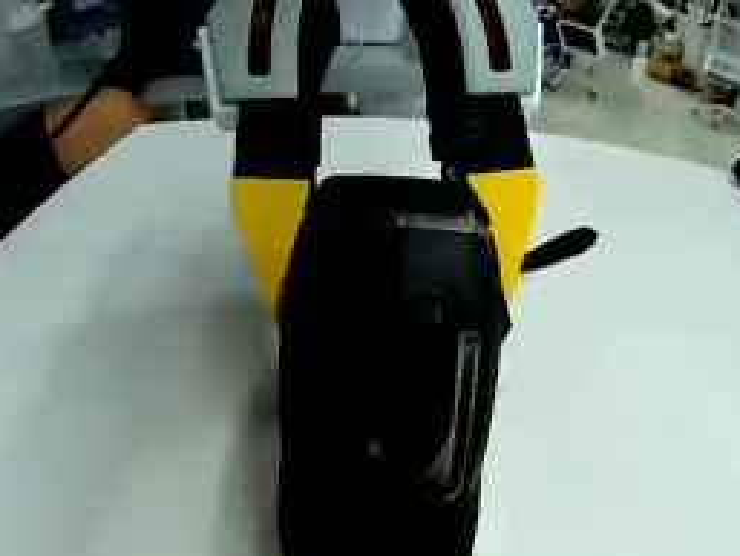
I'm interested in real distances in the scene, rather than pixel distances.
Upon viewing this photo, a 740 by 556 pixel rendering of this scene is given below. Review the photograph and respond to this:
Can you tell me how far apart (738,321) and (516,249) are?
179 millimetres

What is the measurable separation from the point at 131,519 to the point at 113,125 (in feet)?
2.876

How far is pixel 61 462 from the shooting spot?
174 millimetres

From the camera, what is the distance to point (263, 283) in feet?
0.530

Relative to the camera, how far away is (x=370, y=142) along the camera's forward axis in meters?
0.458

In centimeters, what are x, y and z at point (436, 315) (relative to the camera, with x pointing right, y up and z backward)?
(1.2, -0.7, -11.2)

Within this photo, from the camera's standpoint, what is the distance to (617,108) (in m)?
3.739

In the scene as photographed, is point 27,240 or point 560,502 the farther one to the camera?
point 27,240

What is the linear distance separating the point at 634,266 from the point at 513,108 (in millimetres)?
174

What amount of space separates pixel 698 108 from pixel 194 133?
4747mm

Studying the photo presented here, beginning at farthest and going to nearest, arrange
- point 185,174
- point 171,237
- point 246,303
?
point 185,174 → point 171,237 → point 246,303

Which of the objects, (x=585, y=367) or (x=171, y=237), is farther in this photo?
(x=171, y=237)

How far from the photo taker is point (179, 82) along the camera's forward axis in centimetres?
95.5

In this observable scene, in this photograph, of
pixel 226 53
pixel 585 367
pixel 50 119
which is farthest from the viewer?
pixel 50 119

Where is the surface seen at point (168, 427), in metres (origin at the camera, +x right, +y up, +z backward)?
(-0.067, -0.048, -0.191)

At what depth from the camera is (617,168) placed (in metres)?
0.447

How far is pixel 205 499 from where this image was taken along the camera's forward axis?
0.541ft

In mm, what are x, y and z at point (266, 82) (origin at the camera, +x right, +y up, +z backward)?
(-28, 55, -160)

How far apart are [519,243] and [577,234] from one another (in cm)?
16.4

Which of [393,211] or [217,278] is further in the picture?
[217,278]

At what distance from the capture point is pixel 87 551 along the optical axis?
0.478 feet

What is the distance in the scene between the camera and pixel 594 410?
206mm

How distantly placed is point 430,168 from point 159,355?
0.250 metres
